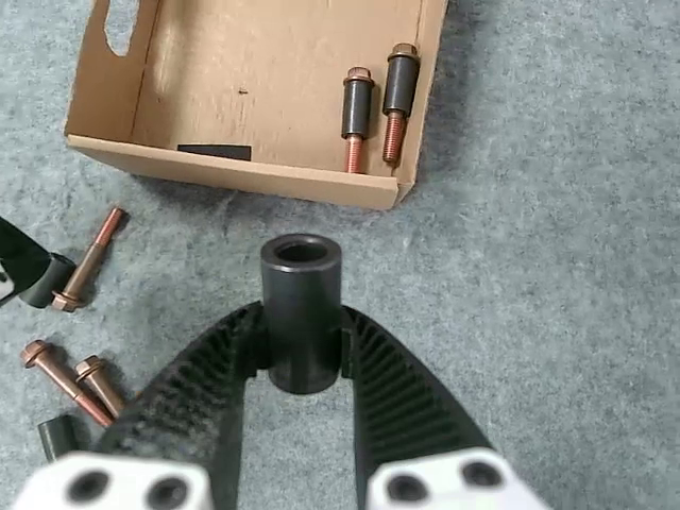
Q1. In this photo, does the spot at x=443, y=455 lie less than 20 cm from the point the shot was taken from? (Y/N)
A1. Y

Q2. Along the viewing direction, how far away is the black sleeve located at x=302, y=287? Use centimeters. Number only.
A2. 12

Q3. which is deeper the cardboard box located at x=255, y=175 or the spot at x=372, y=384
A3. cardboard box located at x=255, y=175

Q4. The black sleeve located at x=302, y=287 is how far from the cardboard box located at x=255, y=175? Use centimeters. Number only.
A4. 16

